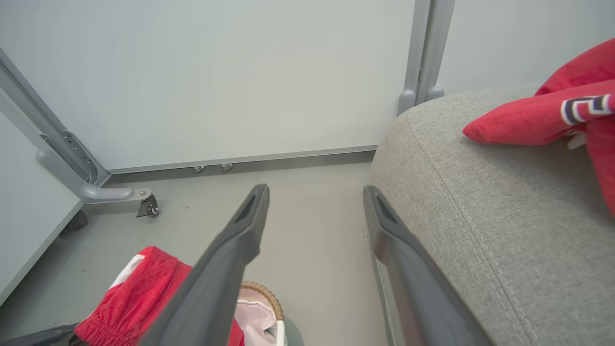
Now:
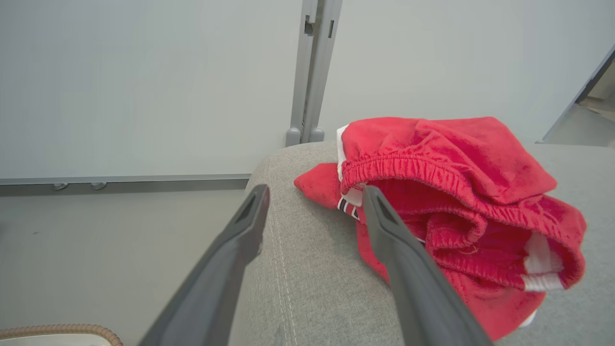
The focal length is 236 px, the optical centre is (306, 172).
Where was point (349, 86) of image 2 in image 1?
[479, 28]
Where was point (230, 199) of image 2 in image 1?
[340, 174]
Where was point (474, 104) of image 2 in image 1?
out of view
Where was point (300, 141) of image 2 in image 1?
[414, 105]
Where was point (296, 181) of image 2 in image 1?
[466, 129]
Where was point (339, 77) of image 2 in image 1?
[467, 19]
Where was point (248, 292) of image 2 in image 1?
hidden
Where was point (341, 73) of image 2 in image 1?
[469, 13]
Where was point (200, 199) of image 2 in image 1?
[311, 175]
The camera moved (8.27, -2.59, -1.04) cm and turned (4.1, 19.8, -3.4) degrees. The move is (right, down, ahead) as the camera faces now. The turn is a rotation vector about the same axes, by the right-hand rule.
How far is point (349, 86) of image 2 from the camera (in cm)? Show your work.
In image 1: (479, 28)
Lens distortion: too large to triangulate
Estimated depth ~ 60.6 cm
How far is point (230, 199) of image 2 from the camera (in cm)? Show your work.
In image 1: (340, 174)
Lens distortion: small
With the camera's turn undone = (340, 174) rotated by (-4.1, -19.8, 3.4) degrees = (257, 191)
Parallax in x = 257 - 230 = 27 px
Pixels from centre = 257 - 306 = -49 px
Depth = (focal length * move right - pixels from centre * move ahead) / parallax = (236 * 8.27 - (-49) * (-1.04)) / 27 = (1951.72 - 50.96) / 27 = 1900.76 / 27 = 70.4 cm
